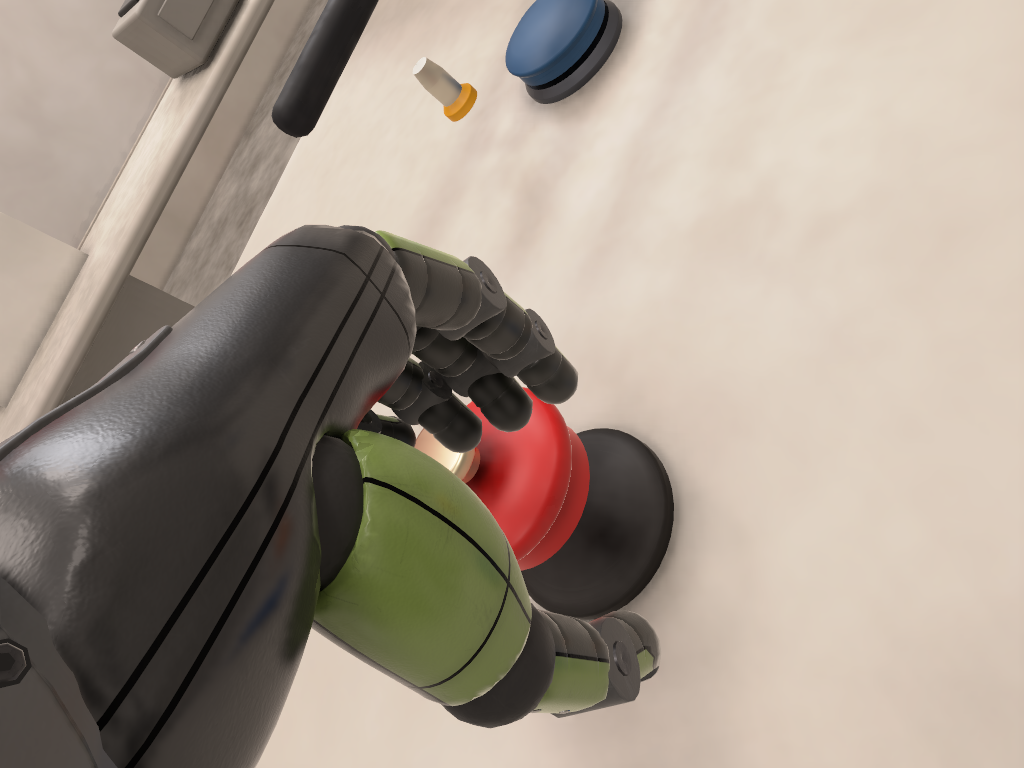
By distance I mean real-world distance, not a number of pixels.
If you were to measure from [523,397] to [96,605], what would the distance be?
0.507ft

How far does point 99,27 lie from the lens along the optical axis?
148.71 inches

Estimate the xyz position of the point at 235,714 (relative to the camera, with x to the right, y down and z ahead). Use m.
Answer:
(-0.029, 0.034, 0.076)

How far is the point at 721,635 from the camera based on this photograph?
0.376m

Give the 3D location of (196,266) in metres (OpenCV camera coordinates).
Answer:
(-1.645, -0.613, 3.828)

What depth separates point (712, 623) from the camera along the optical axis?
1.252ft

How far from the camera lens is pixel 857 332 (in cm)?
39.2

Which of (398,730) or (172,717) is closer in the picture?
(172,717)

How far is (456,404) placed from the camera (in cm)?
21.8

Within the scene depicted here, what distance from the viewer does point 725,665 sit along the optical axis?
0.368 meters

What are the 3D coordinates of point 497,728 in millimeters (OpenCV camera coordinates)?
(-9, 209, 446)

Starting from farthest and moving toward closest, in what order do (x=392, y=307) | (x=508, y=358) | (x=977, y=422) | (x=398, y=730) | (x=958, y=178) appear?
(x=398, y=730)
(x=958, y=178)
(x=977, y=422)
(x=508, y=358)
(x=392, y=307)

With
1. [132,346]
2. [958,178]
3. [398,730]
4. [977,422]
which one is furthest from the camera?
[132,346]

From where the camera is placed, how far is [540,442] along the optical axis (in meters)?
0.373

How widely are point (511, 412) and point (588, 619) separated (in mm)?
259

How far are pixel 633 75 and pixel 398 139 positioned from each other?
0.360 metres

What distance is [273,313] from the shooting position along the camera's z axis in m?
0.107

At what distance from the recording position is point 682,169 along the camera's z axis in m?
0.532

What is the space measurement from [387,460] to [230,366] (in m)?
0.024

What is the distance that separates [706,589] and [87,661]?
0.365 m

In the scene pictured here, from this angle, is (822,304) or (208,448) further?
(822,304)

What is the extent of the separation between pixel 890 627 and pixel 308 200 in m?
0.886

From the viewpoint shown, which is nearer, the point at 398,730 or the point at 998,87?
the point at 998,87
